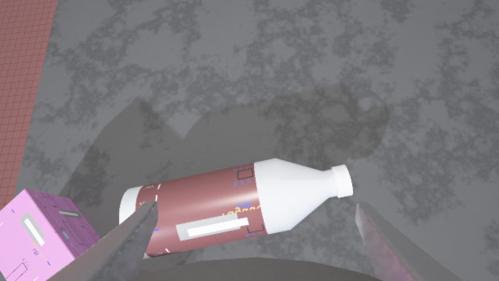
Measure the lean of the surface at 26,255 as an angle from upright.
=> 90°
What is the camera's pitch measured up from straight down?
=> 19°
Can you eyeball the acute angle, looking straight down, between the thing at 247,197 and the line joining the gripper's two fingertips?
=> 11°
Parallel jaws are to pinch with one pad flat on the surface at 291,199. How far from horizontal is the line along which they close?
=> 56°
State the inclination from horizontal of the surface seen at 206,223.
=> 30°
